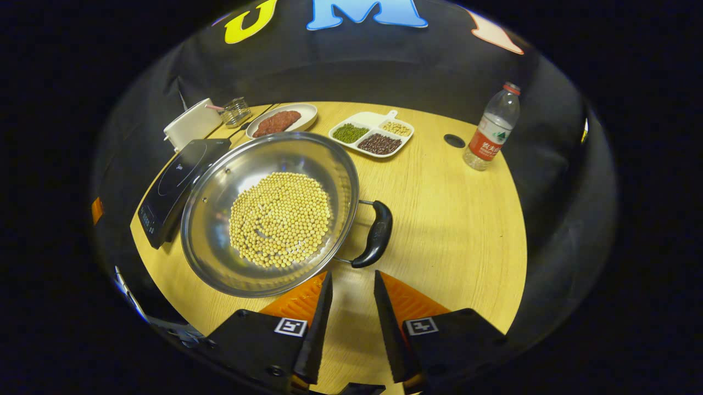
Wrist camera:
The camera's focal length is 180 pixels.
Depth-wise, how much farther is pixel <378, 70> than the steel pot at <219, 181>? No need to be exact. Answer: Looks like 12 cm.
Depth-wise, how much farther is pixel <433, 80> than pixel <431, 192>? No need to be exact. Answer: Looks like 8 cm.
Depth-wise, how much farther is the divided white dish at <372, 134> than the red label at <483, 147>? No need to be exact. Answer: Looks like 11 cm.
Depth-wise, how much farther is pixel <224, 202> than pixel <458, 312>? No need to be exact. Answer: Looks like 19 cm.
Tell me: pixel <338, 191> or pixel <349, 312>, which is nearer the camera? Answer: Pixel <349, 312> is closest.
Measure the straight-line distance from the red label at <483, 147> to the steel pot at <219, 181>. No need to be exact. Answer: About 48 cm apart.
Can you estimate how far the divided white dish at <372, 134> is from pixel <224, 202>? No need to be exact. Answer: It's about 33 cm.
